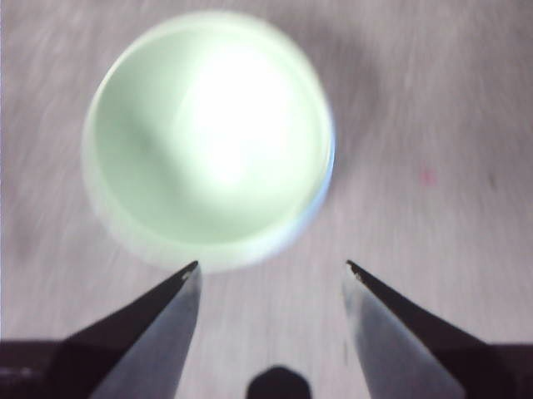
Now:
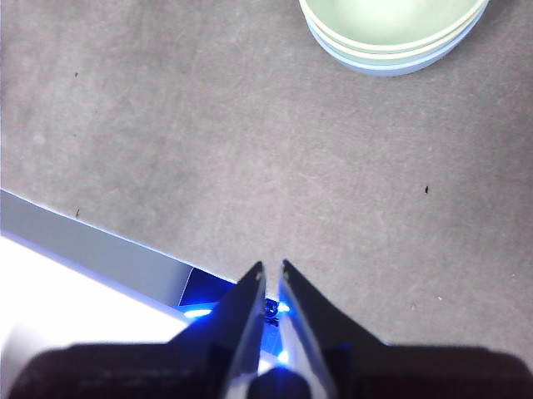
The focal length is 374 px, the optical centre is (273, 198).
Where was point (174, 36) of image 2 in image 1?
[34, 222]
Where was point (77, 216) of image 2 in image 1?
out of view
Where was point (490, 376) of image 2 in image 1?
on the gripper
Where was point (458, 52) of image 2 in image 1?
[336, 188]
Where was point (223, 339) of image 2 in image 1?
on the gripper
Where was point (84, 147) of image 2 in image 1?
out of view
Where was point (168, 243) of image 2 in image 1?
out of view
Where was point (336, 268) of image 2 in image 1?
out of view
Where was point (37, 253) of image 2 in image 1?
out of view
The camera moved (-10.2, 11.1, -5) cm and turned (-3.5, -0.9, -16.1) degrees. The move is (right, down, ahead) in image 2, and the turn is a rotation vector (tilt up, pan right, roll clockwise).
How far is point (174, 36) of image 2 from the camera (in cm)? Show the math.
Match in image 1: (34, 222)
Lens distortion: small
Corrected for the turn = (34, 222) rotated by (3.5, 0.9, 16.1) degrees = (47, 133)
Disparity in x = 47 - 174 = -127 px
Pixels from centre = 47 - 273 = -226 px
Depth = (focal length × move right - pixels from centre × move ahead) / disparity = (374 × (-10.2) - (-226) × (-5)) / (-127) = (-3814.8 - 1130) / (-127) = -4944.8 / (-127) = 38.9 cm
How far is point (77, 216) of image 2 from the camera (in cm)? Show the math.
Match in image 1: out of view, so can't triangulate
Estimated depth ≈ 40.1 cm
